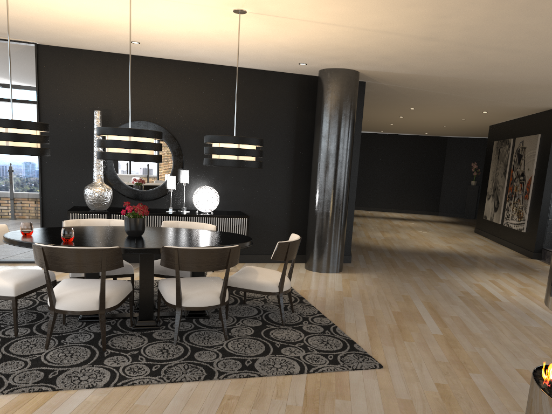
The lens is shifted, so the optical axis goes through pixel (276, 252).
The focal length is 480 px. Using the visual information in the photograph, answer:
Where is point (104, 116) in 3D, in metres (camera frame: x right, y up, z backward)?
(-2.22, 1.76, -6.17)

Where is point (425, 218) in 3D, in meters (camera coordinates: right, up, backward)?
(4.89, 1.11, -15.54)

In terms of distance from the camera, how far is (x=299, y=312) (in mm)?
4780

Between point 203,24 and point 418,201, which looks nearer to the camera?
point 203,24

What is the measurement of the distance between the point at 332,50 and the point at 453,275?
369 centimetres

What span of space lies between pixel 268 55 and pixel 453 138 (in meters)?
12.4

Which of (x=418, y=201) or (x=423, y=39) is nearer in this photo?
(x=423, y=39)

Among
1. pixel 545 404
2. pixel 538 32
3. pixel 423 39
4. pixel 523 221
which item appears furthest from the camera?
pixel 523 221

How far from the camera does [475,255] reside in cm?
895

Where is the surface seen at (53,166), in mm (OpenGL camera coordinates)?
(-2865, 1102, -6117)

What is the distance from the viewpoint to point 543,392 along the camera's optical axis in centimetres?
215

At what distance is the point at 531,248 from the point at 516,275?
2058mm

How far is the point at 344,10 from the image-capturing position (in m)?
3.91

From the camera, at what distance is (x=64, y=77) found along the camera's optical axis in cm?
596

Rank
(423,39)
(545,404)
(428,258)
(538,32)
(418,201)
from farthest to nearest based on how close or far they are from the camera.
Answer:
(418,201) → (428,258) → (423,39) → (538,32) → (545,404)

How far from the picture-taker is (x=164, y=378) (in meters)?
3.18

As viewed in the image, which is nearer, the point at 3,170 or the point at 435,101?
the point at 3,170

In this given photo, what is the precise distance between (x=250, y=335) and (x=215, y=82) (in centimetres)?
388

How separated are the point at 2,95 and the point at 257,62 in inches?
125

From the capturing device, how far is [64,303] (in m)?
3.50

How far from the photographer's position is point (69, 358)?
341 centimetres

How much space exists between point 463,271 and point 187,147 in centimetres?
456

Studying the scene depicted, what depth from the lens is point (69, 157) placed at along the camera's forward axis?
614 centimetres
